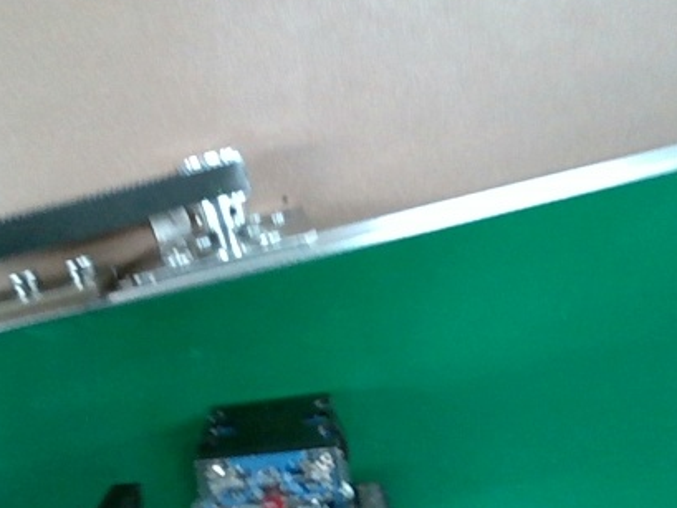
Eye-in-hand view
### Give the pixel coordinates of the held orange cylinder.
No held orange cylinder visible.

### what is distance of point x=633, y=242 to the camera
(in centimetres) Digits only.
16.9

### Between point x=91, y=47 and the belt at x=547, y=401, which is nearer the lens?
belt at x=547, y=401

### Tell me how far into the scene point x=254, y=10 sits, measured from the camera. (in centimetres) Digits only.
21.2

